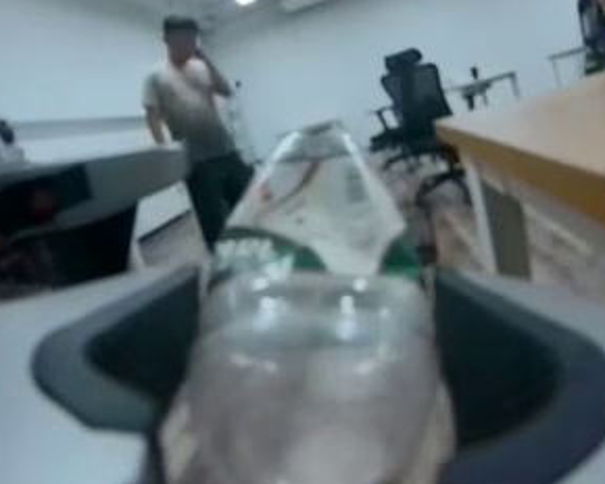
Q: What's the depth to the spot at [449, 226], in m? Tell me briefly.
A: Approximately 1.72m.
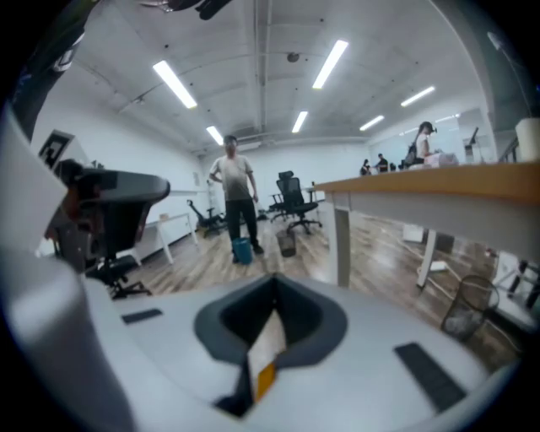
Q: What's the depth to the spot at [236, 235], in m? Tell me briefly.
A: Approximately 1.59m.
